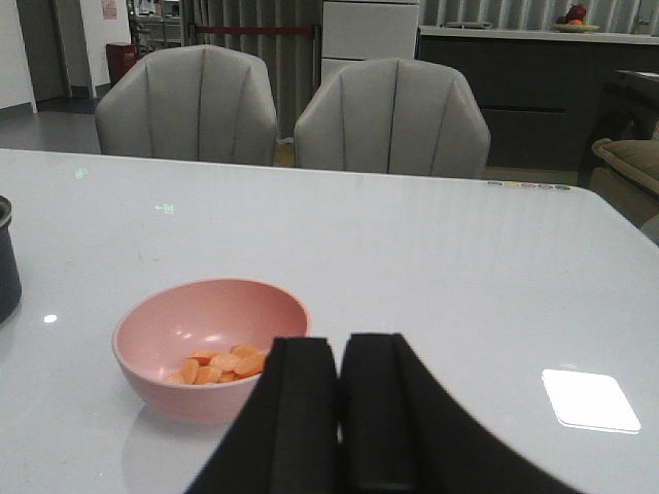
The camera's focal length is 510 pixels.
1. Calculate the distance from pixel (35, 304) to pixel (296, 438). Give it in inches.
19.1 in.
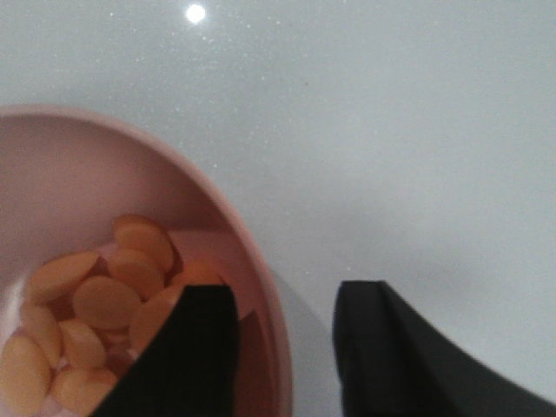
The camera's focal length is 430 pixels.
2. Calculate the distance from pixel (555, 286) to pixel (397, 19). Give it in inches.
4.5 in.
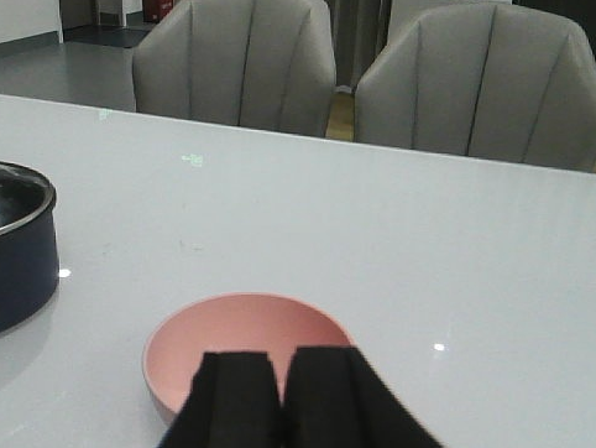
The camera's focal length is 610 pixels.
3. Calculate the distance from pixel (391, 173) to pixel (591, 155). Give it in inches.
20.4 in.
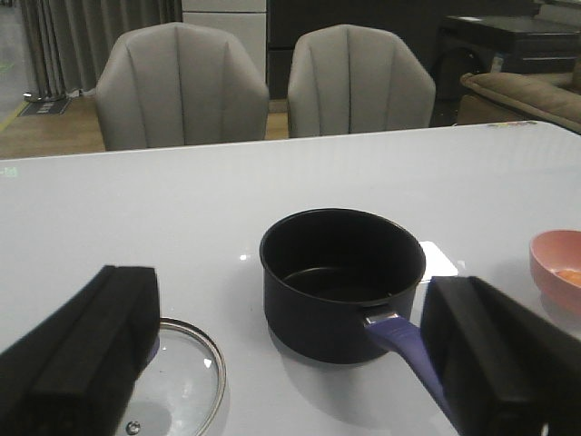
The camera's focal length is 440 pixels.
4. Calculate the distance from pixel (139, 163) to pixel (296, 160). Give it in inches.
11.8 in.
